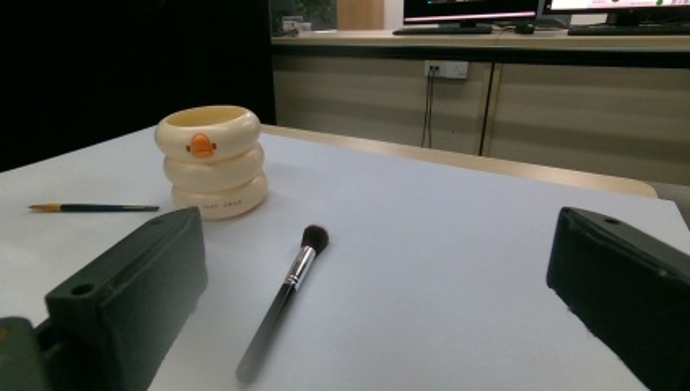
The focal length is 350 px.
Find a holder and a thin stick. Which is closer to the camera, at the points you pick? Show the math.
Holder: at (213, 163), depth ≈ 33.4 cm
Thin stick: at (93, 209), depth ≈ 39.1 cm
Compare the depths: 33.4 < 39.1
Closer: holder
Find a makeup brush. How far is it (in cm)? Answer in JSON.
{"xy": [282, 298], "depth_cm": 25.1}
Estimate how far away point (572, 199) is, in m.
0.378
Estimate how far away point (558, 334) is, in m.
0.224
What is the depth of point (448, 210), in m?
0.366
